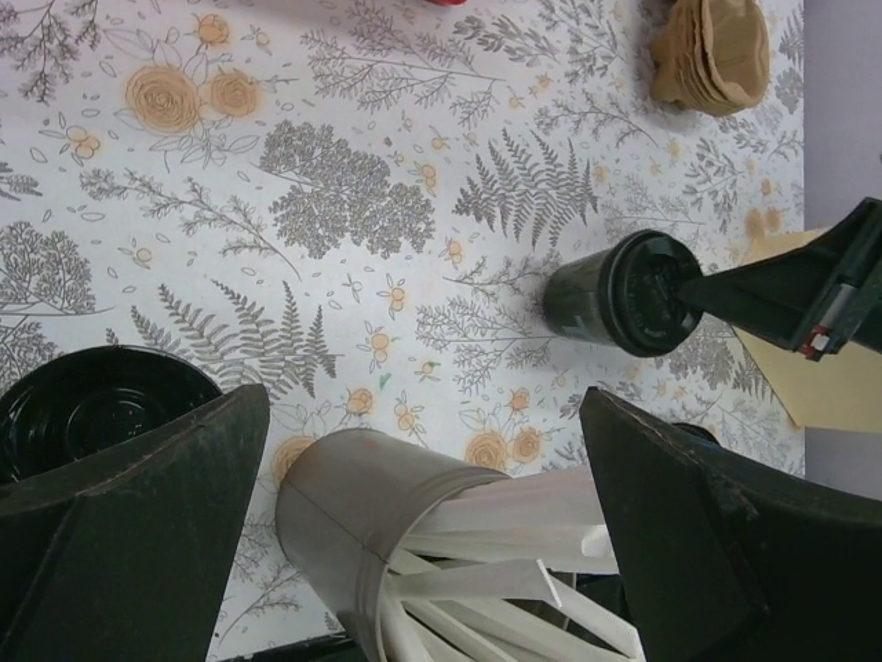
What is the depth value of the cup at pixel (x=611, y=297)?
360 millimetres
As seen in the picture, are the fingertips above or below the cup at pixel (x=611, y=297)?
below
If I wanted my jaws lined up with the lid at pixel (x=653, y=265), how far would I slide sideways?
right by 153 millimetres
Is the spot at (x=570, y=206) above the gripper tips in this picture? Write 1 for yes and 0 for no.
1
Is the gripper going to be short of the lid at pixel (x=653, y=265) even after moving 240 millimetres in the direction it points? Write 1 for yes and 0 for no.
0
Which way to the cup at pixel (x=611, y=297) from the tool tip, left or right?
right
